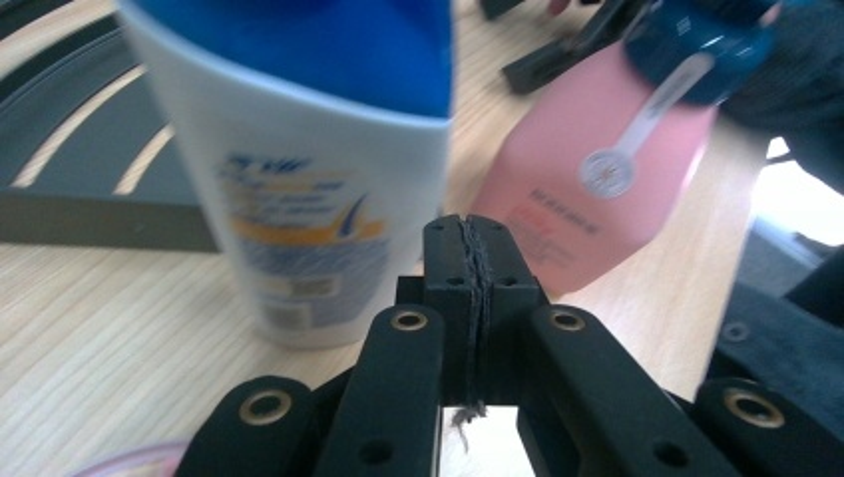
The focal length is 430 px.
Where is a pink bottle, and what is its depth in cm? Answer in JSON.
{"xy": [596, 161], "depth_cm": 15.1}
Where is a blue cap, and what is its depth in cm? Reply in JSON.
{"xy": [687, 26], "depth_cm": 12.4}
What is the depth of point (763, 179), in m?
0.30
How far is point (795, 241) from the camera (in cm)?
117.3
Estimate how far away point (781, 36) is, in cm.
26.8
